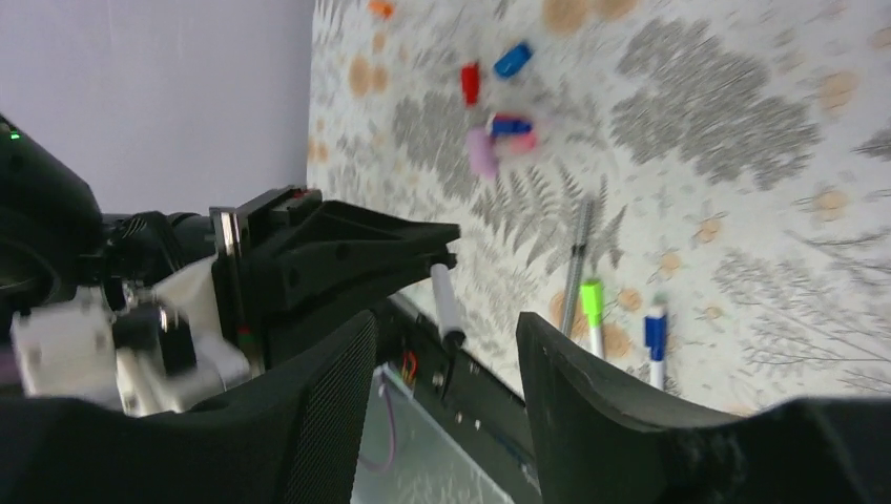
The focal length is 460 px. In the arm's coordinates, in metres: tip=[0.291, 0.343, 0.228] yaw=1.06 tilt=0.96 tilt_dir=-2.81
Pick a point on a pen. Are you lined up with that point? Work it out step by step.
Pen: at (592, 288)
Where the gripper would land if it went straight down: (698, 216)
Error right in the image ≈ -0.065 m
Error up in the image ≈ -0.064 m
Image right, in the arm's axes = (cos(yaw), sin(yaw)) = (cos(1.06), sin(1.06)) = (0.489, 0.872)
Image up, in the arm's axes = (-sin(yaw), cos(yaw)) = (-0.872, 0.489)
Move = error right * image right + error up * image up = -0.065 * (0.489, 0.872) + (-0.064) * (-0.872, 0.489) = (0.024, -0.088) m
New position = tip + move = (0.291, 0.343) + (0.024, -0.088) = (0.315, 0.255) m
Length of the move = sqrt(0.024^2 + (-0.088)^2) = 0.091 m
Lined up (within 0.02 m)? 0.091 >= 0.02, so no
